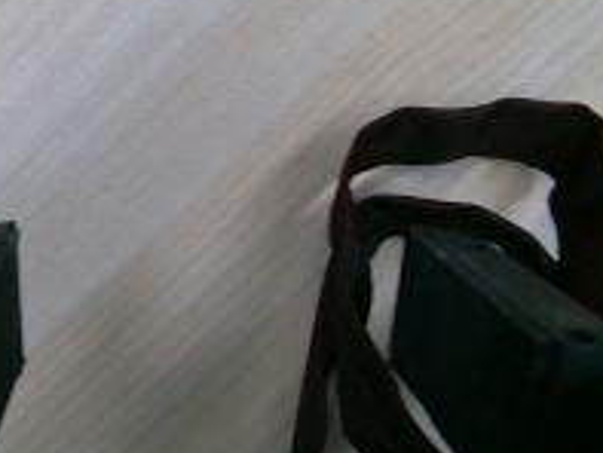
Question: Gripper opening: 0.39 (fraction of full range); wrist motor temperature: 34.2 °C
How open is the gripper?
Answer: 0.39 of its full range

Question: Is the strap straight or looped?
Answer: The strap is bent into a loop.

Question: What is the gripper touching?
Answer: It doesn't appear to be clearly gripping anything, though the dark strap loops around the dark green block-like part at the right.

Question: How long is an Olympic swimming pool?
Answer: An Olympic swimming pool is 50 metres long.

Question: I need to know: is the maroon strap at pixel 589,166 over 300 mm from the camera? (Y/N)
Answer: N

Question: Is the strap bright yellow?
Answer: No, it's very dark, nearly black.

